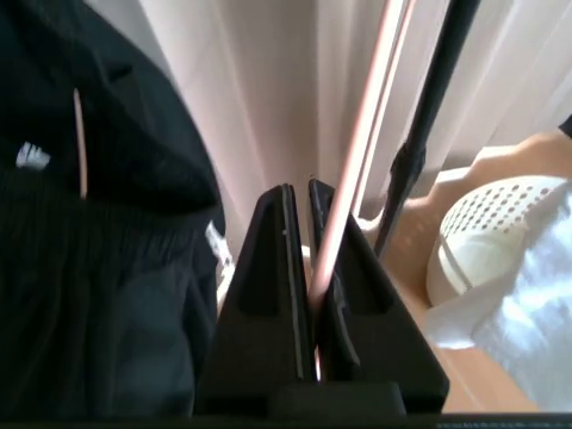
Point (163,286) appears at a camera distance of 26 centimeters.
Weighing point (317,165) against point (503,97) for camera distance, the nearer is point (317,165).
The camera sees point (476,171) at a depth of 138 centimeters.
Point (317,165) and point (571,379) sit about 56 centimeters from each other.
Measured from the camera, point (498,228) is 117 centimeters away.
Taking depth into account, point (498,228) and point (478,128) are 30 centimeters apart.
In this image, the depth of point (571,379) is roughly 41 centimeters.
